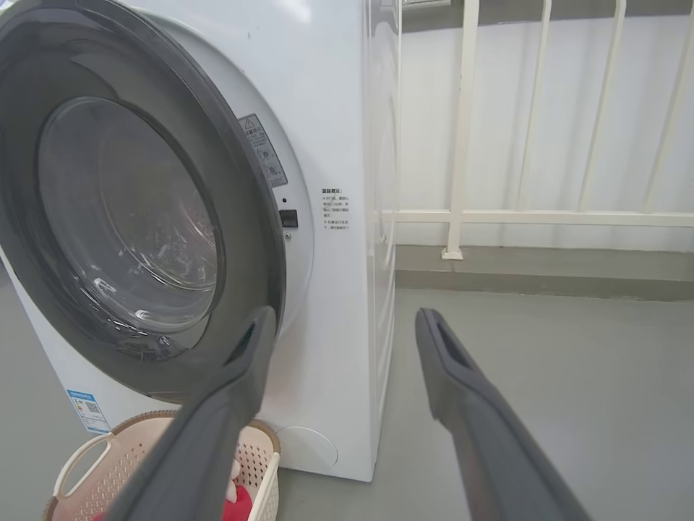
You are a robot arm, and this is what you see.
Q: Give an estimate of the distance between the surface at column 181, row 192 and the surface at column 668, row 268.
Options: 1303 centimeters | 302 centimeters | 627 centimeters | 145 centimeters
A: 145 centimeters
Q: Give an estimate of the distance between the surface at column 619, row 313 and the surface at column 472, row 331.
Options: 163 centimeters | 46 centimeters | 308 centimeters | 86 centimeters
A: 46 centimeters
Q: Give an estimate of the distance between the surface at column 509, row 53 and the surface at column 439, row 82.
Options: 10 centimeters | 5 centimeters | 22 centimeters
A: 22 centimeters
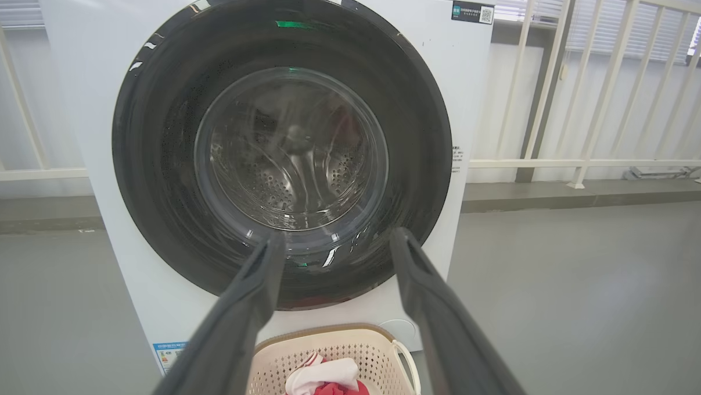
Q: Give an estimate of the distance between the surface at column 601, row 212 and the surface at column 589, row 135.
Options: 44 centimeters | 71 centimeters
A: 44 centimeters
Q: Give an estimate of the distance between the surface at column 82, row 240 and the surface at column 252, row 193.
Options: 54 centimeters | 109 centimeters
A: 109 centimeters
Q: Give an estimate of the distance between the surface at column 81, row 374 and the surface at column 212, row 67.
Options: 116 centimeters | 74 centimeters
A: 74 centimeters
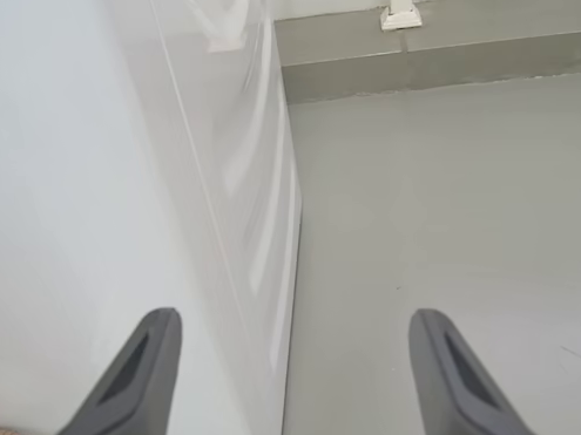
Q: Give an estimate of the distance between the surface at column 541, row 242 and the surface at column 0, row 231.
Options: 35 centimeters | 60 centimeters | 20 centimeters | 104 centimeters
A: 60 centimeters
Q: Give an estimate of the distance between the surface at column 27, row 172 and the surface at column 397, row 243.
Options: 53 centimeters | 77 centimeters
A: 53 centimeters
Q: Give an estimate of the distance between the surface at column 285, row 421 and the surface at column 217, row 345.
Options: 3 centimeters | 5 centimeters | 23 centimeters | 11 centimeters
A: 23 centimeters
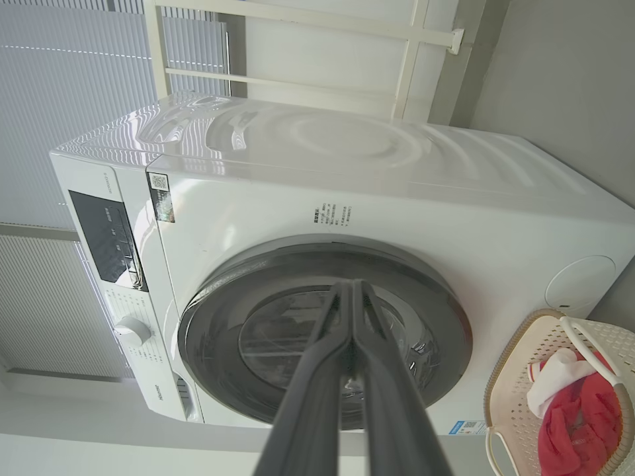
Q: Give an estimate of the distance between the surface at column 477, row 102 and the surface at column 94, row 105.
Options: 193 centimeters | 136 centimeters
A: 136 centimeters
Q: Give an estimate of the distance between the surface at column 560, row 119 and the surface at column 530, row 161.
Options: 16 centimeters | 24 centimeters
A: 24 centimeters
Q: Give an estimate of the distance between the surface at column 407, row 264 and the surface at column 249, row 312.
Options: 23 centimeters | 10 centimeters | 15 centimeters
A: 23 centimeters
